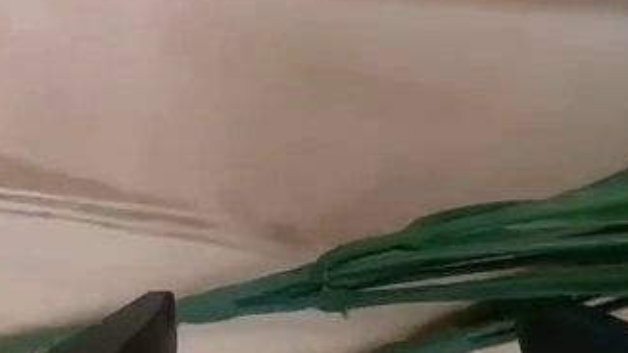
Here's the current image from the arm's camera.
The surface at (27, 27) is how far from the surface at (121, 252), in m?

0.048 metres

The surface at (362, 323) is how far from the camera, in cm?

12.4 centimetres

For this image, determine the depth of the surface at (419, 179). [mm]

108 millimetres

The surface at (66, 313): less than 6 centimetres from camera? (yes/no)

No

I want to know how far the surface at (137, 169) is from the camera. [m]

0.119 metres

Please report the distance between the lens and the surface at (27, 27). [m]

0.108 metres

